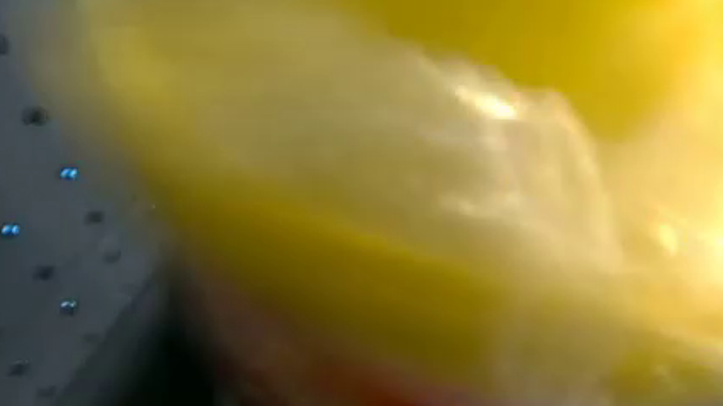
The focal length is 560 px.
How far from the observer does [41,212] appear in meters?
0.18

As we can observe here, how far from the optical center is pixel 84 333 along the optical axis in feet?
0.71

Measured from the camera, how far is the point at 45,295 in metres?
0.19

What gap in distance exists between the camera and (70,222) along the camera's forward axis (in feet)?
0.62

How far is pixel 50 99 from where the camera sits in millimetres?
163
